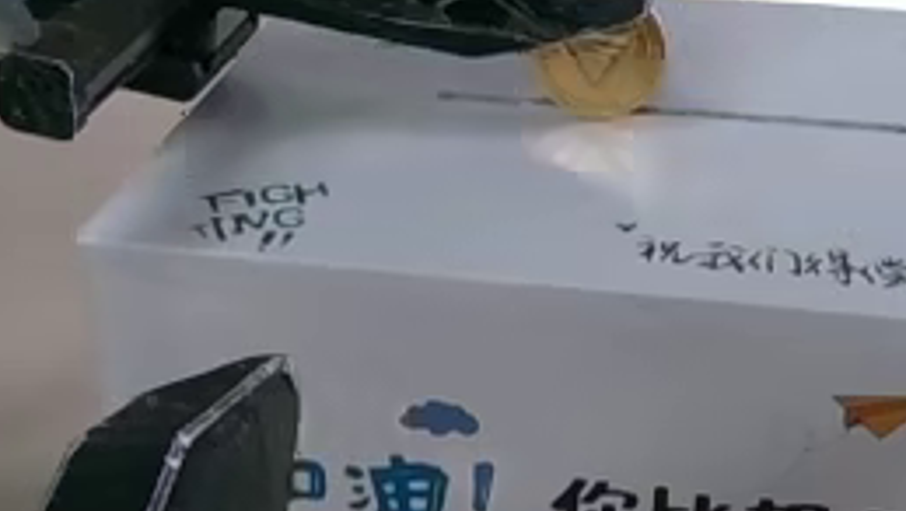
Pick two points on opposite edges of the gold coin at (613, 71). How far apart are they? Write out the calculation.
True size ~ 2.1 cm
Opposite edges: (547, 94), (666, 54)
Apparent size = sqrt((666 - 547)**2 + (94 - 54)**2) = 126 px
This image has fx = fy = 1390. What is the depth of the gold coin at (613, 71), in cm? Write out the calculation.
Distance from the camera = focal length * true size / apparent size = 1390 * 2.1 / 126 = 23.2 cm
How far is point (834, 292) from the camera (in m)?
0.191
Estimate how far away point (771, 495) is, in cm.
20.3
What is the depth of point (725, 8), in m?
0.273
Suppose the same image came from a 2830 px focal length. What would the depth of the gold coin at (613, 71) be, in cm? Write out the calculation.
Distance from the camera = focal length * true size / apparent size = 2830 * 2.1 / 126 = 47.2 cm
